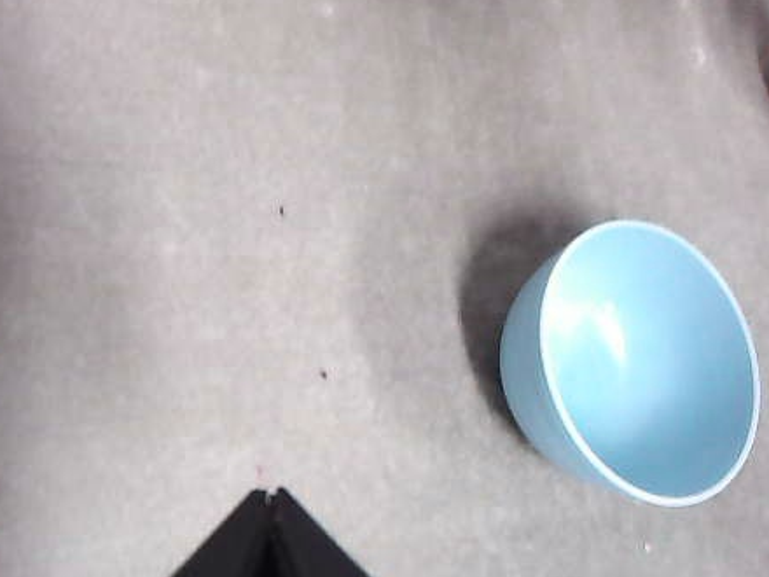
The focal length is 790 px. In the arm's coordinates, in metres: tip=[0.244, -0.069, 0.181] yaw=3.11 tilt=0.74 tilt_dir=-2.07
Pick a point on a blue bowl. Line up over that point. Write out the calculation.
Blue bowl: pixel (630, 375)
Going straight down, the gripper lands at: (86, 568)
Gap right in the picture ≈ 0.246 m
Gap up in the picture ≈ 0.089 m
Picture right, in the arm's axes = (cos(yaw), sin(yaw)) = (cos(3.11), sin(3.11)) = (-1.000, 0.032)
Picture up, in the arm's axes = (-sin(yaw), cos(yaw)) = (-0.032, -1.000)
Move = gap right * picture right + gap up * picture up = 0.246 * (-1.000, 0.032) + 0.089 * (-0.032, -1.000) = (-0.249, -0.081) m
Target = tip + move = (0.244, -0.069) + (-0.249, -0.081) = (-0.005, -0.150) m
Length of the move = sqrt((-0.249)^2 + (-0.081)^2) = 0.262 m
Lined up before moving (within 0.02 m)? 0.262 >= 0.02, so no
